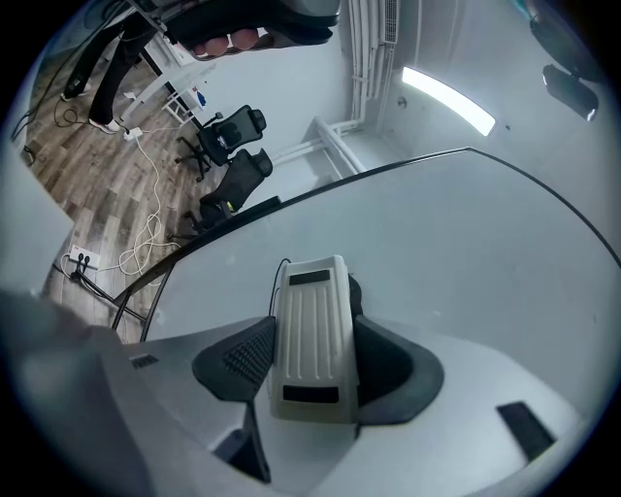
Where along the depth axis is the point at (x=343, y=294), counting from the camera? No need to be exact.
I'd say 9cm.
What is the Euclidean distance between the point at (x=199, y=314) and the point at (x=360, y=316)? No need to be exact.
Looks like 20cm.
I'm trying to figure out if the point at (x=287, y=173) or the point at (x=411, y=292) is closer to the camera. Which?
The point at (x=411, y=292) is closest.
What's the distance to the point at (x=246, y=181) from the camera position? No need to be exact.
Looks like 122cm.
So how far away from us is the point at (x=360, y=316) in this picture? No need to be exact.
Maybe 9cm.
